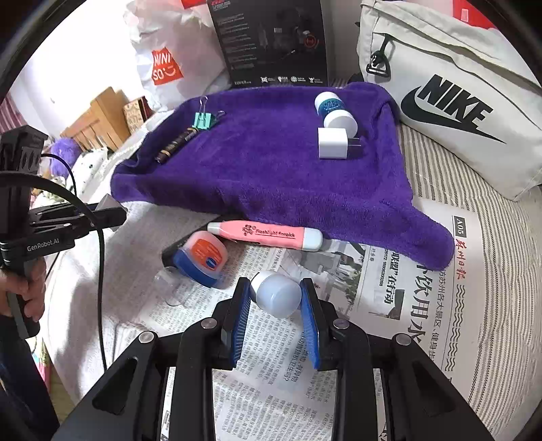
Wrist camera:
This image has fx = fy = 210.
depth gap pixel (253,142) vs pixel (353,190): 6.3 cm
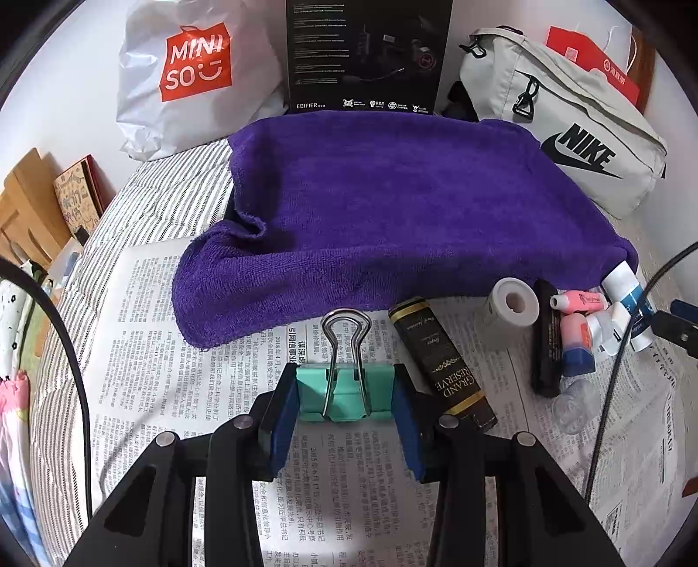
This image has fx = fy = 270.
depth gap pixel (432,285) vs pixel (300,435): 2.5 cm
